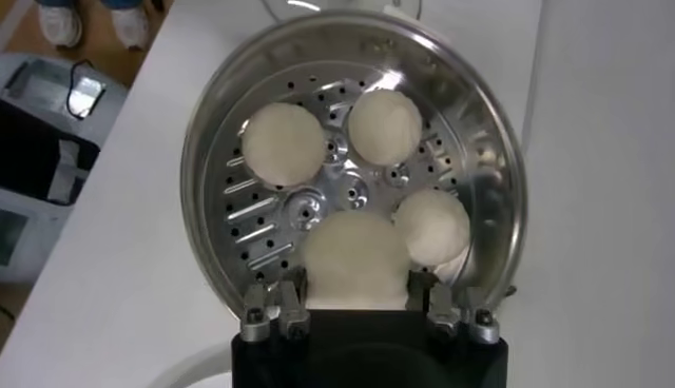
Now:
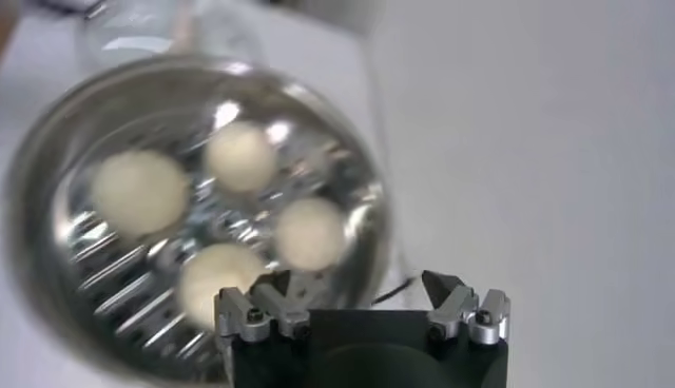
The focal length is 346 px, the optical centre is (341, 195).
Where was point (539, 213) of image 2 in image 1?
out of view
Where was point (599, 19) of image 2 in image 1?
out of view
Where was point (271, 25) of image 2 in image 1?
out of view
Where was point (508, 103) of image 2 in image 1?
out of view
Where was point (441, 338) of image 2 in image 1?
on the gripper
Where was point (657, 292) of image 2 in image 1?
out of view
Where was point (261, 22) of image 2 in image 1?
out of view
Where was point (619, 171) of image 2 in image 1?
out of view
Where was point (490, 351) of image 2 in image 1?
on the gripper
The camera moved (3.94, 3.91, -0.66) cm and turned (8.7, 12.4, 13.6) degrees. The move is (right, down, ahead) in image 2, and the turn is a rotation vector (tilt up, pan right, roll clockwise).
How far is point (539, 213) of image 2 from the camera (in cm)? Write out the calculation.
Same point in image 1: out of view, so can't triangulate
Estimated depth: about 38.9 cm
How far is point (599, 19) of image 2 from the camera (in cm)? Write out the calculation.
Same point in image 1: out of view, so can't triangulate
Estimated depth: about 35.7 cm
